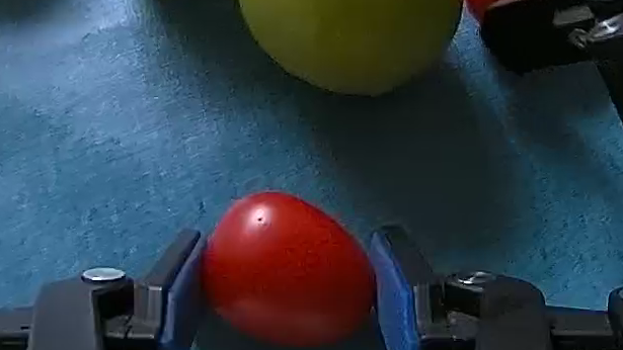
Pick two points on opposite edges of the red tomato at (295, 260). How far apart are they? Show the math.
Physical size ≈ 2.8 cm
Edges: (257, 338), (321, 210)
Apparent size = √((321 - 257)² + (338 - 210)²) = 143 px
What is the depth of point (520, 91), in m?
0.20
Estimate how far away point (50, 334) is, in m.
0.09
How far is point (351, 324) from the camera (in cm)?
13.9
